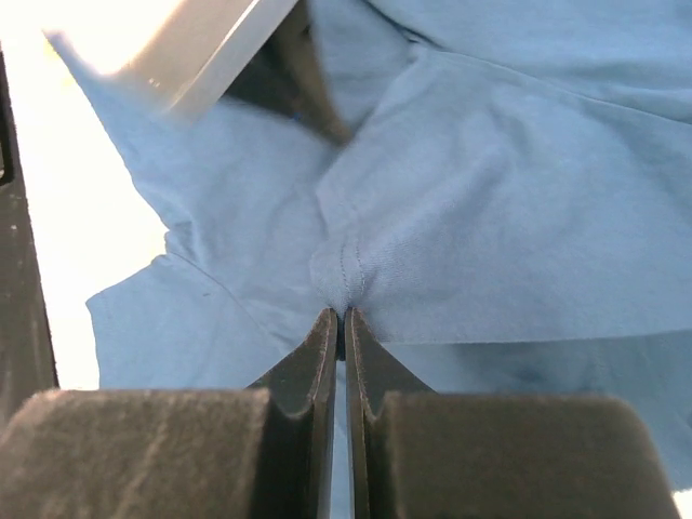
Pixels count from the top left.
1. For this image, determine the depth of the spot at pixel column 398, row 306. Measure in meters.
0.200 m
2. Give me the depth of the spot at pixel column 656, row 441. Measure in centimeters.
19.5 cm
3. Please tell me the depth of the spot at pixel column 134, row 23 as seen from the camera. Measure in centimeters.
10.6 cm
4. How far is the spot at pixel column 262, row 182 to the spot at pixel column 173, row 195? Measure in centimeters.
7.0 cm
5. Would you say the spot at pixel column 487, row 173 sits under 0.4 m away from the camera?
yes
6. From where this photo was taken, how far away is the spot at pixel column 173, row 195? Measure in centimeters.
29.8 cm
